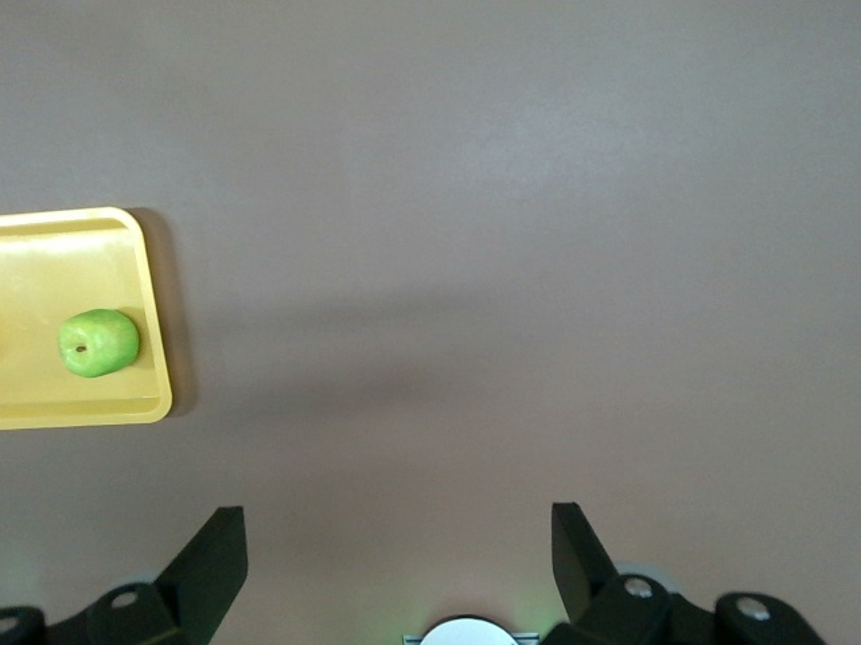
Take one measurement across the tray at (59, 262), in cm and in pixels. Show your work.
Real size ≈ 26.4 cm
Opposite edges: (77, 210), (87, 423)
Size in pixels = √((87 - 77)² + (423 - 210)²) = 213 px
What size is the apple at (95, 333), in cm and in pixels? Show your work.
Real size ≈ 7.5 cm
Opposite edges: (88, 310), (109, 373)
Size in pixels = √((109 - 88)² + (373 - 310)²) = 66 px
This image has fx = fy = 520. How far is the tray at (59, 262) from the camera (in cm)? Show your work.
Distance = focal length · real size / size in pixels = 520 · 26.4 / 213 = 64.5 cm
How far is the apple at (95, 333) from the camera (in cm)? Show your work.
Distance = focal length · real size / size in pixels = 520 · 7.5 / 66 = 59.1 cm
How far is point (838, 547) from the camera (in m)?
0.636
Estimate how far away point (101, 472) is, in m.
0.690
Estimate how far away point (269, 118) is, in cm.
58.1
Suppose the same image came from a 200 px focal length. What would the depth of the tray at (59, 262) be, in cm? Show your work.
Distance = focal length · real size / size in pixels = 200 · 26.4 / 213 = 24.8 cm
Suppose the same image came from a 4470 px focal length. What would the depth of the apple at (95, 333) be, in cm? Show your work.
Distance = focal length · real size / size in pixels = 4470 · 7.5 / 66 = 508.0 cm
